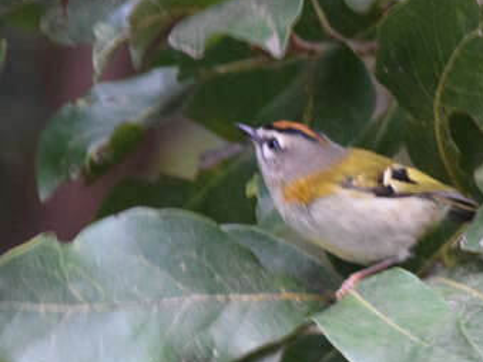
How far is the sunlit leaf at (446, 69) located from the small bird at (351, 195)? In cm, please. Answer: 6.5cm
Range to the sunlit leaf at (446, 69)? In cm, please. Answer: 36.1cm
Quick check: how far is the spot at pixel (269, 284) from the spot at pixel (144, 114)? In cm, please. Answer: 9.9cm
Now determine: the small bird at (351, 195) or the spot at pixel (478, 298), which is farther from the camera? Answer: the small bird at (351, 195)
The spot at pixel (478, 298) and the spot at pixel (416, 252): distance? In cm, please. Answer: 5.6cm
